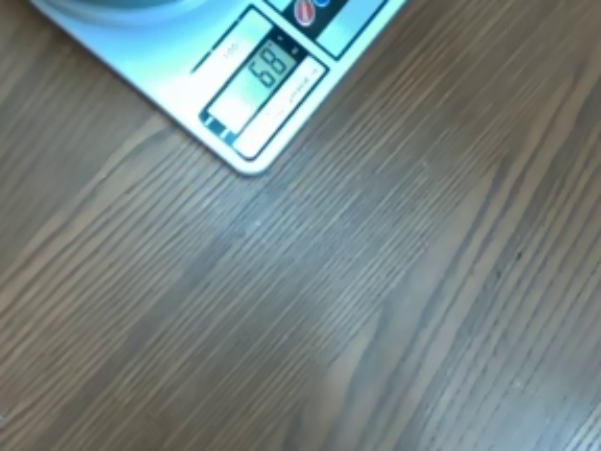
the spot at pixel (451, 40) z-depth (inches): 15.1
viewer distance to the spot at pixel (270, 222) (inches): 14.5
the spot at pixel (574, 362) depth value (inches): 14.5
